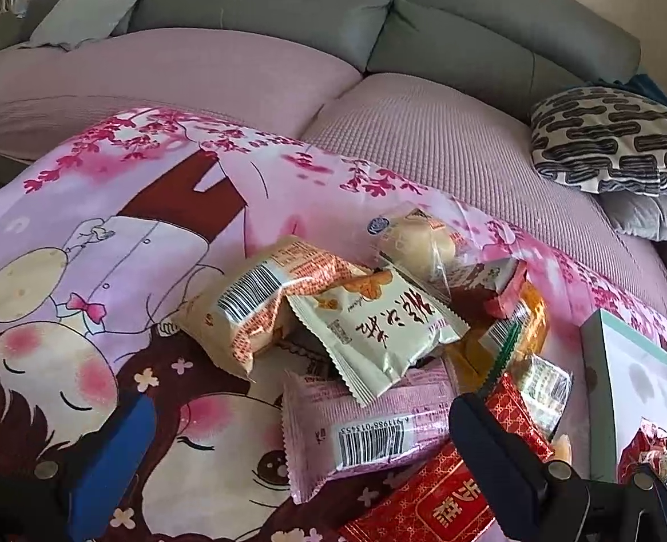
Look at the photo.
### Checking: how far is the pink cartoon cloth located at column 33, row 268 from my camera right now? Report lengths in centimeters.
16.7 cm.

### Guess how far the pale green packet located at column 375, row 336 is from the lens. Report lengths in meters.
0.168 m.

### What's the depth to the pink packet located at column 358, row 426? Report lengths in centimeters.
14.3 cm.

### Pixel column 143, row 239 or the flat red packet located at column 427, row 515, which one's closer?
The flat red packet located at column 427, row 515.

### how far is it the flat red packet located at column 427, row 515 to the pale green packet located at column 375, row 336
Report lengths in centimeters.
9.2 cm.

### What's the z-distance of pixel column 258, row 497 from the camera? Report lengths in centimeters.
13.9 cm.

